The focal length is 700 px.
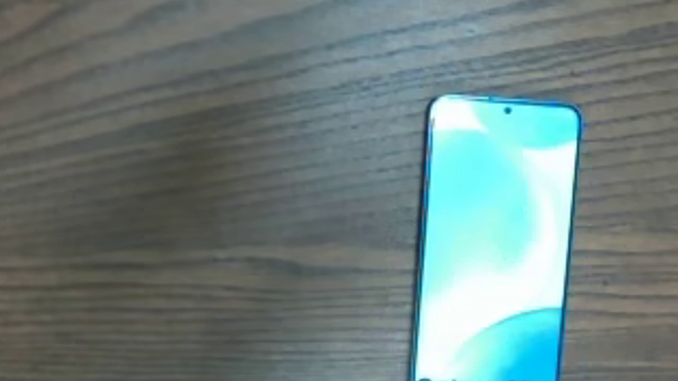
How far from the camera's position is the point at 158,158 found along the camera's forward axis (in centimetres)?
33.7

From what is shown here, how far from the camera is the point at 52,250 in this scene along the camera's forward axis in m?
0.34

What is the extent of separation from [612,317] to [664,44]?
141 mm

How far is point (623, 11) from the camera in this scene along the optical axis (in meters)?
0.34

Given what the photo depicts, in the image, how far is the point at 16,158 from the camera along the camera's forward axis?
1.092 feet

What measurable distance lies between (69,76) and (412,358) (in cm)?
21.4

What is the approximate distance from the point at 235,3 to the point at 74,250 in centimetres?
14.2

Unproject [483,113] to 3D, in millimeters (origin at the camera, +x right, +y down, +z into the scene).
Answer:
(70, -37, 336)

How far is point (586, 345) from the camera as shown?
14.14 inches

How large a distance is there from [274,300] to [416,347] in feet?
0.24

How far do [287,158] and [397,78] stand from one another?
0.216 feet

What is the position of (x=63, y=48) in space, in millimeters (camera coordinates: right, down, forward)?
(-129, -67, 329)

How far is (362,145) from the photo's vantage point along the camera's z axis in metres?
0.34

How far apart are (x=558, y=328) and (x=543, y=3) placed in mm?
161

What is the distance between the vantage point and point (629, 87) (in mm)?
347

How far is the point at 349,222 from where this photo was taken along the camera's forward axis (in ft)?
1.13

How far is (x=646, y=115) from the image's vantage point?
13.74 inches

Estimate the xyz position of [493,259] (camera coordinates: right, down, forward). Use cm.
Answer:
(7.6, 3.4, 34.3)
